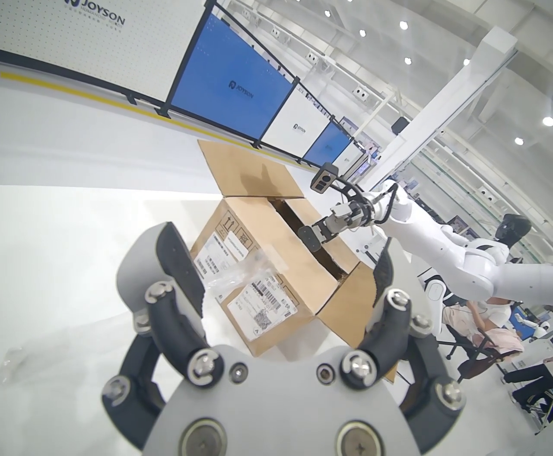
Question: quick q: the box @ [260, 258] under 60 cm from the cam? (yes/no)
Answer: yes

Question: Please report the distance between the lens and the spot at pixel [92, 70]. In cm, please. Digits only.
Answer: 154.1

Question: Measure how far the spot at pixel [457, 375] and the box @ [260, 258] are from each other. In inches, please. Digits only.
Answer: 124.9

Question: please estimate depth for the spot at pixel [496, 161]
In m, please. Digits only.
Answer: 4.904

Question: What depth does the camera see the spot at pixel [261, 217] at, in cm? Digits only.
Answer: 36.5

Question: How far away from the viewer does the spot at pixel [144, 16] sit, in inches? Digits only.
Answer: 57.6

